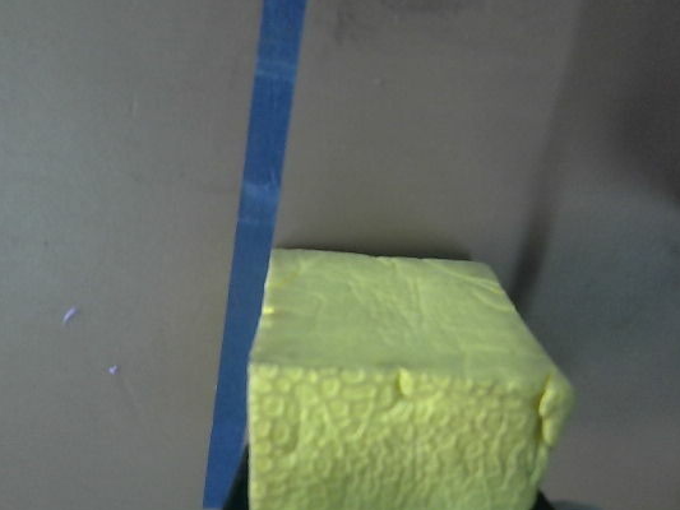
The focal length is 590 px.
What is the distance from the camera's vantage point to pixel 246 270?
0.539ft

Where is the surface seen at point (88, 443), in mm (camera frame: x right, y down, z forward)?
(-77, 58, 179)

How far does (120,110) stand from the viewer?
0.482 ft

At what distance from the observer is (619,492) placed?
20.2 cm

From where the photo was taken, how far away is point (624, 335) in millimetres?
181

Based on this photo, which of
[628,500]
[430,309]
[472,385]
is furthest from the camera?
[628,500]

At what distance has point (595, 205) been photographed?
16.5cm

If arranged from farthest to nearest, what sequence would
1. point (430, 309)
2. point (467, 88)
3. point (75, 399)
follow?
point (75, 399)
point (467, 88)
point (430, 309)

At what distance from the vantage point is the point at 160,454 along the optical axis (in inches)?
7.19

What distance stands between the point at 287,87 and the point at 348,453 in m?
0.089

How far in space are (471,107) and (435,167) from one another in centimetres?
1.8

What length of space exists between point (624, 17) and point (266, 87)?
92mm

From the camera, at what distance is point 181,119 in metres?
0.149

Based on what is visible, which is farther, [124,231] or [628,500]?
[628,500]

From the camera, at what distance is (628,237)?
0.169 metres

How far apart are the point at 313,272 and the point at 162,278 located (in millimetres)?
46

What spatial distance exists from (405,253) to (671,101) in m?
0.081

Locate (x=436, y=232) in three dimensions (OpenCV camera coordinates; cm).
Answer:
(2.7, -0.6, 16.5)

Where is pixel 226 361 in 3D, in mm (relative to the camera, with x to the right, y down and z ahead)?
(-33, 31, 173)

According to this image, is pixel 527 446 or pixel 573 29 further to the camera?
pixel 573 29

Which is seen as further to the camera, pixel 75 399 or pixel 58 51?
pixel 75 399

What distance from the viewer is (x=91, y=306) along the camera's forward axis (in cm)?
16.4

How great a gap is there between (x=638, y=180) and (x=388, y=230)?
0.231 feet
